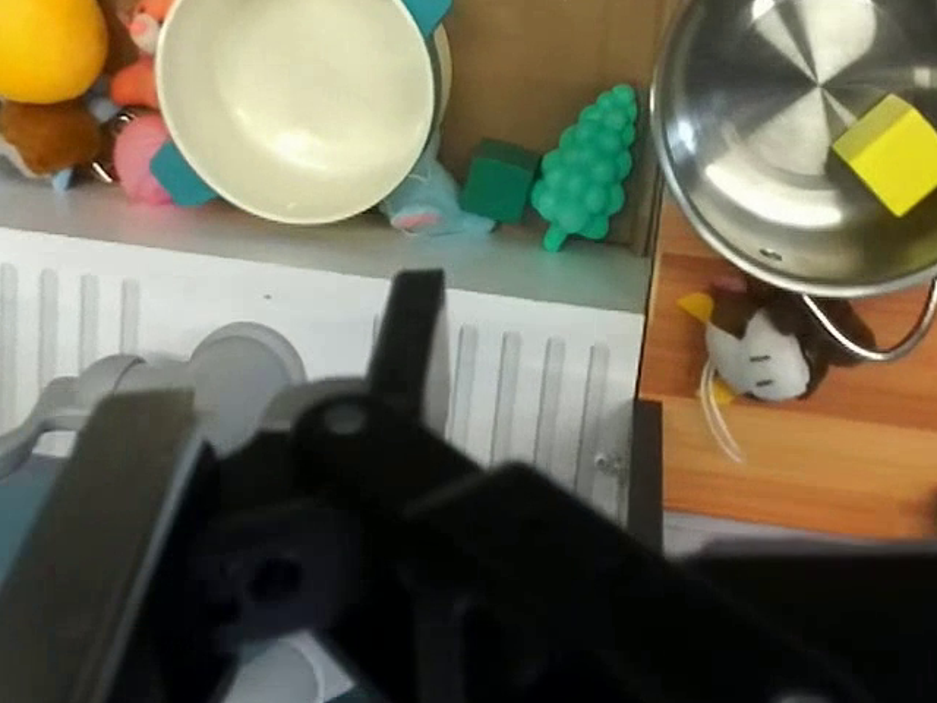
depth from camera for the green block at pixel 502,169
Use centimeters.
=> Looks like 50.7 centimeters.
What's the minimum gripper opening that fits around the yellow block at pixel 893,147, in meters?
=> Approximately 0.031 meters.
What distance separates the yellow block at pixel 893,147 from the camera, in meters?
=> Around 0.395 meters.
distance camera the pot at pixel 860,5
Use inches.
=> Approximately 16.2 inches.
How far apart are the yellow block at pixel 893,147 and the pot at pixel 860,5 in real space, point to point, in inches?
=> Approximately 2.3 inches.
